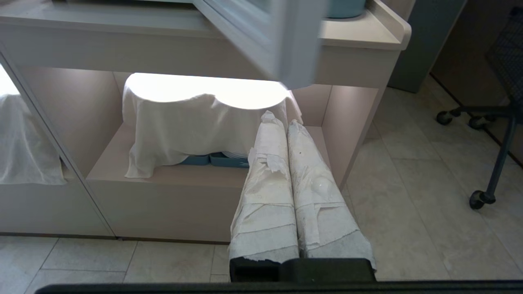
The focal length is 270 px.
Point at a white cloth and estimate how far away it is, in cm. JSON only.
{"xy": [193, 114], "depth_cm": 80.0}
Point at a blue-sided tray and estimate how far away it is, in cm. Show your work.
Location: (195, 159)
Endpoints: (183, 161), (209, 159)
Apparent size = √((209 − 183)² + (161 − 159)²) = 26 px
Actual size ≈ 8.8 cm
Depth = focal length × actual size / apparent size = 270 × 8.8 / 26 = 91.4 cm
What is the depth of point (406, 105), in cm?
196.7
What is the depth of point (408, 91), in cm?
212.2
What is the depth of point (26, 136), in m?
0.810
